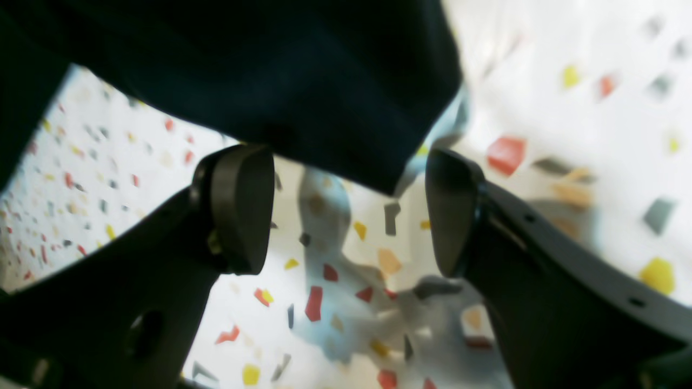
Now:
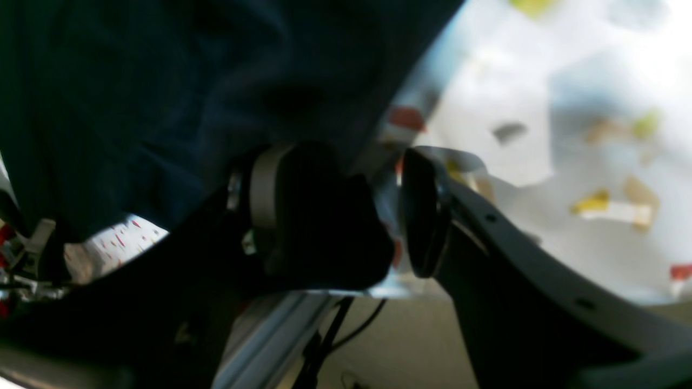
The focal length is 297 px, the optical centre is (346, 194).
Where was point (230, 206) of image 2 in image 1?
on the gripper
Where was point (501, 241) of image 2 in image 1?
on the gripper
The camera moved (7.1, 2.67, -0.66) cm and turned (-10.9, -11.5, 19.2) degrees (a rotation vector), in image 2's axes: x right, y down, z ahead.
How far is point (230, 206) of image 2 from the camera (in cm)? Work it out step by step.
In image 1: it moves with the camera, so can't triangulate
Depth by eye ≈ 8.2 cm
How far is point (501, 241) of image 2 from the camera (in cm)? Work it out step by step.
In image 1: it moves with the camera, so can't triangulate
Depth by eye ≈ 6.6 cm
